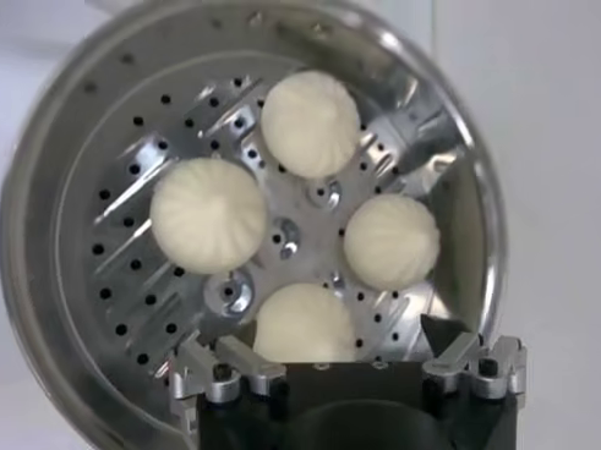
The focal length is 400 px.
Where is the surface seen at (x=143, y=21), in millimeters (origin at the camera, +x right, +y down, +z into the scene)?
(-83, -109, 221)

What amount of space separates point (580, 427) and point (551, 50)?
16.08 inches

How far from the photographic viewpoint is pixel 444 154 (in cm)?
29.6

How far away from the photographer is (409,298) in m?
0.32

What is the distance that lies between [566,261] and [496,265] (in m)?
0.21

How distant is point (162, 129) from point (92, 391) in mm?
169

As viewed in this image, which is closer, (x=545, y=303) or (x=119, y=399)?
(x=119, y=399)

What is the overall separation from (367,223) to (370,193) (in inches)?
1.71

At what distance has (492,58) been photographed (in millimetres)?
435

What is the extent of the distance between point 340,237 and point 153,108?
0.534 ft

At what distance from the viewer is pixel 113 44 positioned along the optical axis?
21.5 centimetres

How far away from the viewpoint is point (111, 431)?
0.633ft

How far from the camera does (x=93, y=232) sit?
26.2 cm

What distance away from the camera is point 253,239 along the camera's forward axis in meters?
0.26

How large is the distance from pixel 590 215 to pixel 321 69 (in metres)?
0.35

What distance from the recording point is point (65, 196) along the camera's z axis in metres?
0.25

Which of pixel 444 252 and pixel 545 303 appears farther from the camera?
pixel 545 303

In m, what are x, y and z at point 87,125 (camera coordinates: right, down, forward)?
(-0.133, -0.062, 0.259)

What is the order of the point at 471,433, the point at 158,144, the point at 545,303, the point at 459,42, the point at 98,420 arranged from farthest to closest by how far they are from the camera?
the point at 459,42
the point at 545,303
the point at 158,144
the point at 98,420
the point at 471,433

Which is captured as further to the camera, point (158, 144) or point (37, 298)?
point (158, 144)

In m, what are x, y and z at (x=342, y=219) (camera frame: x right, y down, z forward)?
(0.033, -0.004, 0.315)

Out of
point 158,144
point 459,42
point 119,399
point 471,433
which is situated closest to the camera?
point 471,433

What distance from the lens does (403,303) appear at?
1.055ft
